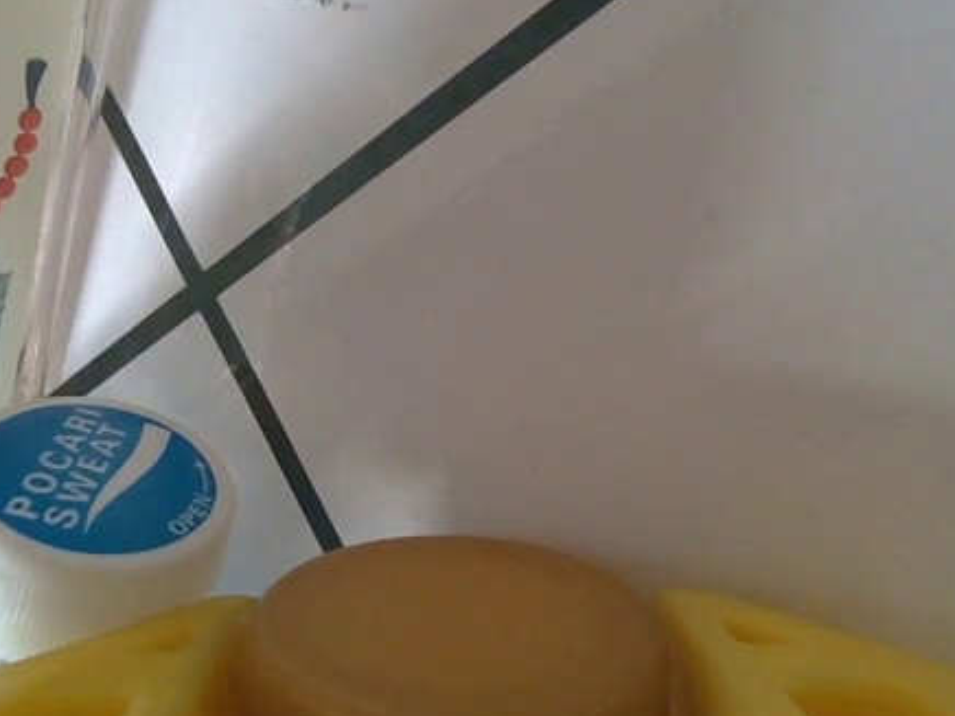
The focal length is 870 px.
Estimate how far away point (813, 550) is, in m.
0.087
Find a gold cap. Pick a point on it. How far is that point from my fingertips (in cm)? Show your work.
Where the fingertips would meet: at (456, 637), depth ≈ 9.3 cm
Gold cap: at (469, 686), depth ≈ 7.1 cm
Forward = object depth - fingertip depth = 7.1 - 9.3 = -2.2 cm
Right of the fingertips ≈ 0.1 cm
Down from the fingertips ≈ -0.4 cm
Straight-line distance = √(forward² + right² + down²) = √((-2.2)² + 0.1² + (-0.4)²) = 2.2 cm
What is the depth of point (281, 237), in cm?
11.3
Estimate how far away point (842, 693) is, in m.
0.069
